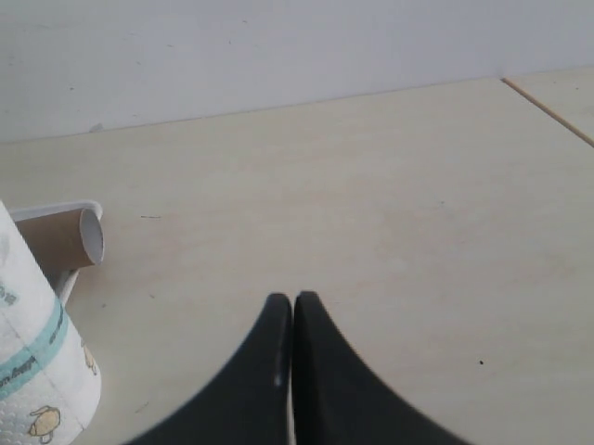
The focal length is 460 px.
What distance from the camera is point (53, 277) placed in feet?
1.275

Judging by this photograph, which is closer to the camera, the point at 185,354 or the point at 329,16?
the point at 185,354

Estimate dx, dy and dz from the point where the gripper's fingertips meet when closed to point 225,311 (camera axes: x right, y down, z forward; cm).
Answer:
(-5.4, 5.3, 24.0)

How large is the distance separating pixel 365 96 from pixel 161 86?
0.299 meters

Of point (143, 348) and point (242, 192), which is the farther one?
point (242, 192)

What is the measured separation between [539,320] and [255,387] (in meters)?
0.308

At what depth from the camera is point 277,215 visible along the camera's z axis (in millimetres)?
460

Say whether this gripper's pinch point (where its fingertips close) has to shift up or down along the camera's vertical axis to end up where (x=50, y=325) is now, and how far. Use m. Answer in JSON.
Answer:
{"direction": "down", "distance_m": 0.038}

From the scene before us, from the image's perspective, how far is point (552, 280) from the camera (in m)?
0.350

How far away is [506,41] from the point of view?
2.207ft

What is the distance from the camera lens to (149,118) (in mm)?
686

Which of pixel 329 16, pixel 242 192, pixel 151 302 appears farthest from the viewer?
pixel 329 16

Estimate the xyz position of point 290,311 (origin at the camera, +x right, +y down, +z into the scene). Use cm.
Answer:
(-0.1, 2.5, 10.4)

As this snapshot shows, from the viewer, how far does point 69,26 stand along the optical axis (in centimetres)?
60.0

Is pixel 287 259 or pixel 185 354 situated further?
pixel 287 259

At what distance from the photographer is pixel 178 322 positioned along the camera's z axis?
35.6 centimetres

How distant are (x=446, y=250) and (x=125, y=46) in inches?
19.49

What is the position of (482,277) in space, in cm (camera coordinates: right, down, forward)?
(14.6, 5.8, 36.0)

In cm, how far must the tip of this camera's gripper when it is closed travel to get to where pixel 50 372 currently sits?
20.9

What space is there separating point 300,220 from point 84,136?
1.344ft

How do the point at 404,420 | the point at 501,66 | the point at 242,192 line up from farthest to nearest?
the point at 501,66 → the point at 242,192 → the point at 404,420

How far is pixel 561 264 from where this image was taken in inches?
14.29

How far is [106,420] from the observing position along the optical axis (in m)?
0.294

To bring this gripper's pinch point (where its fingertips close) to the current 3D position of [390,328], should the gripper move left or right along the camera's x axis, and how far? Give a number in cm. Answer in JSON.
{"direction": "right", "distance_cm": 6.8}

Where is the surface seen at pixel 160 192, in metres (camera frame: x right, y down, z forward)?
(-0.155, -0.013, 0.523)

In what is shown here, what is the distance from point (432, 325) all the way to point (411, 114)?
14.43 inches

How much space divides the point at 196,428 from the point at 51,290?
255 millimetres
